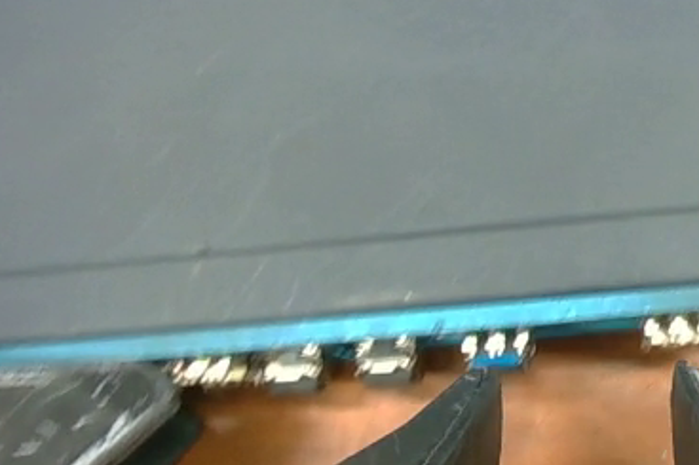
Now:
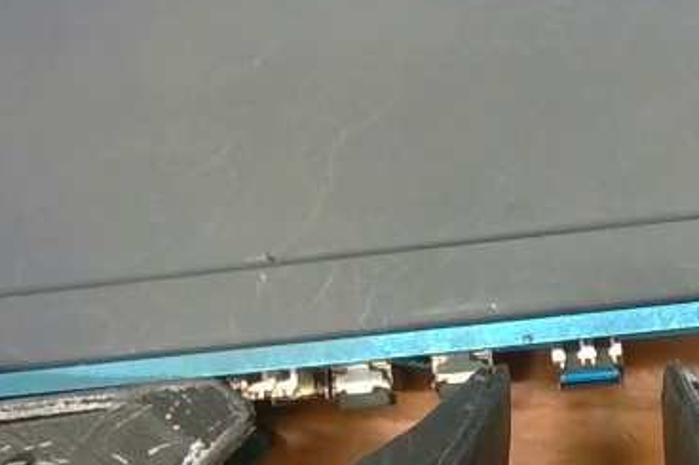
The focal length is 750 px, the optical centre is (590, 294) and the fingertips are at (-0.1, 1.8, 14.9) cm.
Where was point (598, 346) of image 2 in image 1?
[507, 337]
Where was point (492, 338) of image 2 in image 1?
[406, 327]
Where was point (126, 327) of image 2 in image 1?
[64, 311]
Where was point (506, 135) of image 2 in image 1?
[425, 143]
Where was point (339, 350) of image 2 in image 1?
[264, 335]
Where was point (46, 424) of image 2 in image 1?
out of view
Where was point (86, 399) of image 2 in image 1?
[17, 376]
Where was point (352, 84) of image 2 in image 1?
[287, 93]
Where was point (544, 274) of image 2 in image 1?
[455, 268]
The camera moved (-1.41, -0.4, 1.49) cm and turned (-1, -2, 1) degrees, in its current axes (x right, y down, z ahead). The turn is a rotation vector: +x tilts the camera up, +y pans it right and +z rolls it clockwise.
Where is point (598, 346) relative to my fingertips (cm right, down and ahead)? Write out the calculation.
Same point in image 1: (507, 337)
Lens distortion: small
With the camera's turn undone = (507, 337) rotated by (1, 2, -1) degrees = (534, 325)
Shift in x = 534 - 598 = -64 px
Pixels from centre = 534 - 590 = -56 px
Depth = (focal length * move right - pixels from centre * move ahead) / shift = (750 * (-1.41) - (-56) * 1.49) / (-64) = (-1057.5 - (-83.44)) / (-64) = -974.06 / (-64) = 15.2 cm
Right of the camera = (x - centre x) * depth / focal length = (598 - 590) * 15.2 / 750 = 0.2 cm
Down from the camera = (y - centre y) * depth / focal length = (346 - 294) * 15.2 / 750 = 1.1 cm
From the fingertips = (right, down, depth) - fingertips = (0.2, 1.1, 15.2) - (-0.1, 1.8, 14.9) = (0.3, -0.7, 0.3) cm
Between the fingers? maybe
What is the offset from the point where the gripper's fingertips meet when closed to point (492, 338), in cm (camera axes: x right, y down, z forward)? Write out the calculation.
Same point in image 1: (406, 327)
Lens distortion: small
With the camera's turn undone = (406, 327) rotated by (1, 2, -1) degrees = (434, 317)
Shift in x = 434 - 492 = -58 px
Pixels from centre = 434 - 590 = -156 px
Depth = (focal length * move right - pixels from centre * move ahead) / shift = (750 * (-1.41) - (-156) * 1.49) / (-58) = (-1057.5 - (-232.44)) / (-58) = -825.06 / (-58) = 14.2 cm
Right of the camera = (x - centre x) * depth / focal length = (492 - 590) * 14.2 / 750 = -1.9 cm
Down from the camera = (y - centre y) * depth / focal length = (338 - 294) * 14.2 / 750 = 0.8 cm
From the fingertips = (right, down, depth) - fingertips = (-1.9, 0.8, 14.2) - (-0.1, 1.8, 14.9) = (-1.8, -1.0, -0.7) cm
Between the fingers? maybe
